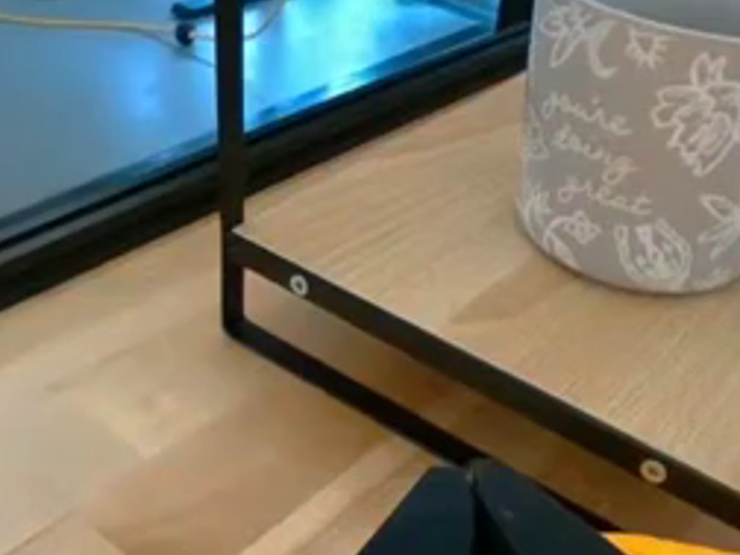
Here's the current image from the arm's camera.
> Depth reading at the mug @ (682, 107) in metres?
0.29 m
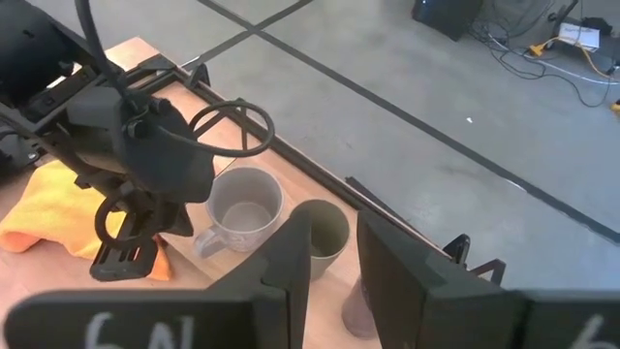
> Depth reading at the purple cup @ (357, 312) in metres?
0.40 m
